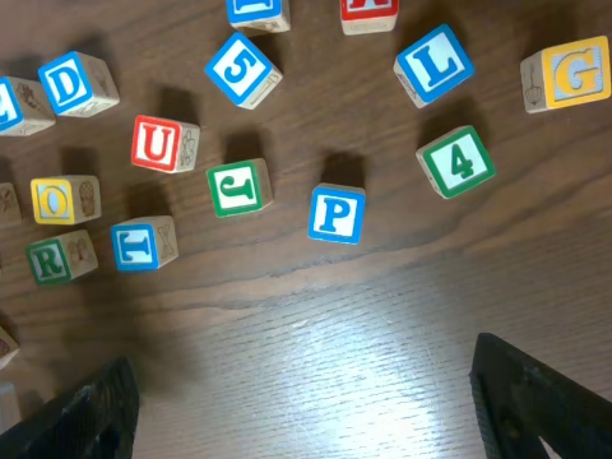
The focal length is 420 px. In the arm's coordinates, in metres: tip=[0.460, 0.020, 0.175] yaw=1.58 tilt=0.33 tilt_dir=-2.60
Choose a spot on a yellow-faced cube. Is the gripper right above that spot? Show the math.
Yellow-faced cube: pixel (64, 195)
Spot straight below the gripper: (341, 242)
Offset right in the image ≈ -0.179 m
Offset up in the image ≈ 0.030 m
Image right, in the arm's axes = (cos(yaw), sin(yaw)) = (cos(1.58), sin(1.58)) = (-0.009, 1.000)
Image up, in the arm's axes = (-sin(yaw), cos(yaw)) = (-1.000, -0.009)
Move = offset right × image right + offset up × image up = -0.179 × (-0.009, 1.000) + 0.030 × (-1.000, -0.009) = (-0.028, -0.179) m
Goal = tip + move = (0.460, 0.020) + (-0.028, -0.179) = (0.432, -0.159) m
Length of the move = √((-0.028)² + (-0.179)²) = 0.181 m
Lined up (within 0.02 m)? 0.181 ≥ 0.02, so no
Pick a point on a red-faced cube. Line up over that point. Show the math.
Red-faced cube: pixel (166, 139)
Spot straight below the gripper: (341, 242)
Offset right in the image ≈ -0.104 m
Offset up in the image ≈ 0.065 m
Image right, in the arm's axes = (cos(yaw), sin(yaw)) = (cos(1.58), sin(1.58)) = (-0.009, 1.000)
Image up, in the arm's axes = (-sin(yaw), cos(yaw)) = (-1.000, -0.009)
Move = offset right × image right + offset up × image up = -0.104 × (-0.009, 1.000) + 0.065 × (-1.000, -0.009) = (-0.064, -0.105) m
Goal = tip + move = (0.460, 0.020) + (-0.064, -0.105) = (0.396, -0.085) m
Length of the move = √((-0.064)² + (-0.105)²) = 0.123 m
Lined up before the move (within 0.02 m)? 0.123 ≥ 0.02, so no
